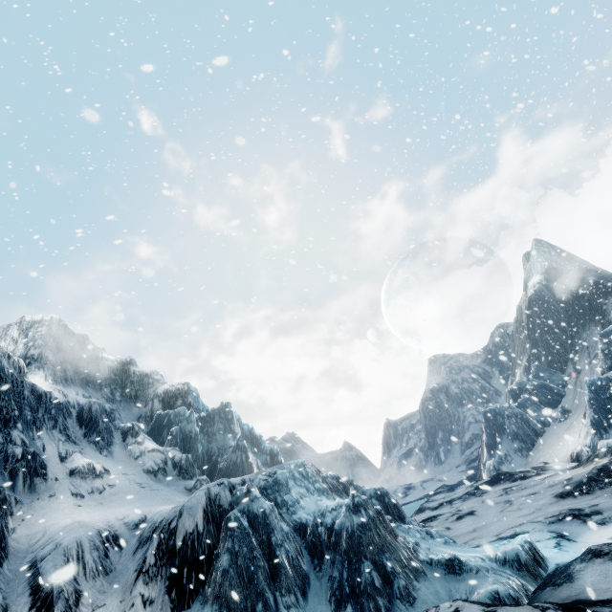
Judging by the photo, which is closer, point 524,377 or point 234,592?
point 234,592

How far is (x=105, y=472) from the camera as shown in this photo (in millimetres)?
18516

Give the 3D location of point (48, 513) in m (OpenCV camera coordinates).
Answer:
(-11.47, 9.26, 13.62)

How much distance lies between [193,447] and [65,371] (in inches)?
618

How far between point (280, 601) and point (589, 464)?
23410 millimetres

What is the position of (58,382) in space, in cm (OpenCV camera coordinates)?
(-2256, 702, 2792)

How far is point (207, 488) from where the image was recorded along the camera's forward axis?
436 inches

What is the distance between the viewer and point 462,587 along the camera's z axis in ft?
25.5

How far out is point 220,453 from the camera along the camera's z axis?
86.6 ft

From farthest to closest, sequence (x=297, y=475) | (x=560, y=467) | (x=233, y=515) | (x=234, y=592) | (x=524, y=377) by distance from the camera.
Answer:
(x=524, y=377)
(x=560, y=467)
(x=297, y=475)
(x=233, y=515)
(x=234, y=592)

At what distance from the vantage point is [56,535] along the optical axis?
11117 mm

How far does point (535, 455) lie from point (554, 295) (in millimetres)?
32092

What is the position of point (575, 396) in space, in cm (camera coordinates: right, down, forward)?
(3340, 1121, 3797)

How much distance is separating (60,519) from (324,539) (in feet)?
38.2

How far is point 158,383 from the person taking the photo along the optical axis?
35.1 m

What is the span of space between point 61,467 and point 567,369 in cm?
5725

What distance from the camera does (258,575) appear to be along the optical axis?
860 cm

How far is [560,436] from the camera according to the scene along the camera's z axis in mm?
32406

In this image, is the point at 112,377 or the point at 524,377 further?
the point at 524,377

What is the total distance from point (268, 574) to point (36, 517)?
11556mm

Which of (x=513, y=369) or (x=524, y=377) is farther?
(x=513, y=369)

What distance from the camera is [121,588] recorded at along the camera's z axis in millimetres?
8844

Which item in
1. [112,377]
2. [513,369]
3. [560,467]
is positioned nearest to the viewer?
[560,467]
